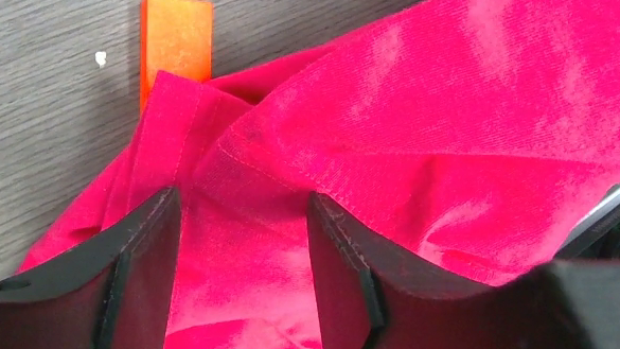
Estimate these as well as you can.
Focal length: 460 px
### Would the small orange rectangular block at (176,40) remain out ahead of the end effector after it moves 100 mm forward? Yes or no?
No

### fingertips to the crimson-red cloth T-shirt at (459,125), forward component along the gripper's pointing direction only (mm)? Tell me briefly.
That'd be 8 mm.

### side-to-side offset of the small orange rectangular block at (176,40) from fingertips
[mm] Tell me briefly.
Probably 24 mm to the left.

### How far is the crimson-red cloth T-shirt at (459,125) laterally from where the fingertips are (mm)? Tell me briefly.
From here, 64 mm to the right.

